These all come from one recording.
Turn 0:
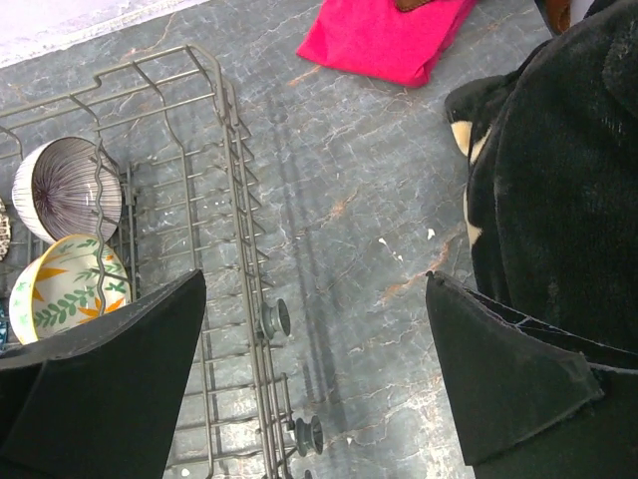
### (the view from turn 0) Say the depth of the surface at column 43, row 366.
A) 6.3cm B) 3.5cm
A

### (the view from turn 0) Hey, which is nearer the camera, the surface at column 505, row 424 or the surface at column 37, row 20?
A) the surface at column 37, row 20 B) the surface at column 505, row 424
B

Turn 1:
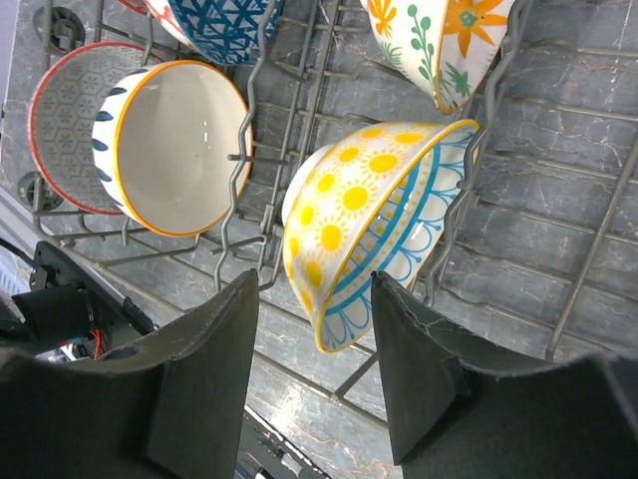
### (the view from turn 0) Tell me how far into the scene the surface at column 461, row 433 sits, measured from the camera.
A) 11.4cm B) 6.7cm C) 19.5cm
A

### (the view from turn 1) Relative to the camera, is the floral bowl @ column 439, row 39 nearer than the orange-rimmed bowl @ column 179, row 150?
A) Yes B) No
A

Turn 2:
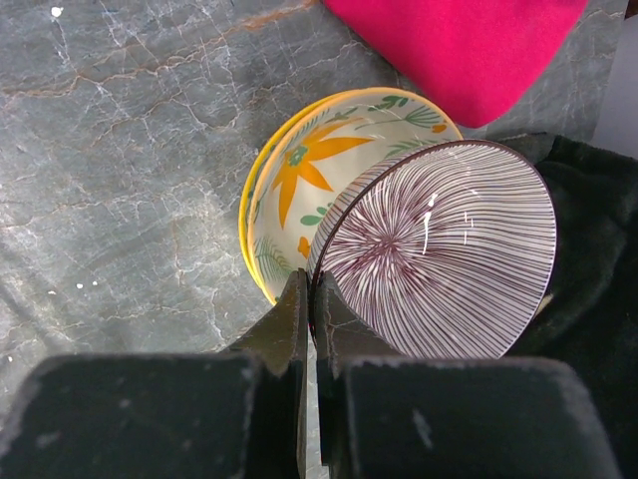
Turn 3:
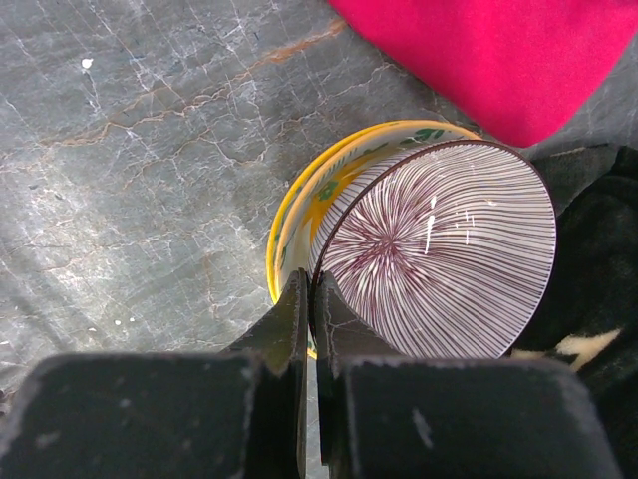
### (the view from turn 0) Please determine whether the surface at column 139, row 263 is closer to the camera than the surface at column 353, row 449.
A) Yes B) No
B

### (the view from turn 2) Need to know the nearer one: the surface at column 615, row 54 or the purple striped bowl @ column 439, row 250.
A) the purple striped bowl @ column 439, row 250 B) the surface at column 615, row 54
A

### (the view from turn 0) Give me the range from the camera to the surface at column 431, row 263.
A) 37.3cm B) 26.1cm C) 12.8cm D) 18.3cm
A

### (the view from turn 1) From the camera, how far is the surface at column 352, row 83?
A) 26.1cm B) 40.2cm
A

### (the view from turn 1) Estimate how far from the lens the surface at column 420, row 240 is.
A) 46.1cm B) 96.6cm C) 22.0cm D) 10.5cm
C

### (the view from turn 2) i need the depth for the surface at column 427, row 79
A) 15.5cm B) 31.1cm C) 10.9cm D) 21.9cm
D

